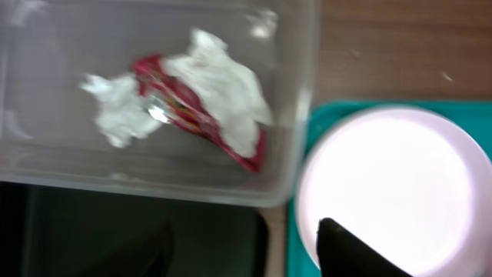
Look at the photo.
Prompt: The teal tray located at x=470, y=114 sits on which side of the fingers, left or right?
Response: The teal tray located at x=470, y=114 is positioned to the gripper's right.

Prompt: What's the forward offset of the teal tray located at x=470, y=114 from the fingertips along the tool axis? [cm]
Response: The along-axis distance from the fingertips to the teal tray located at x=470, y=114 works out to 16.1 cm.

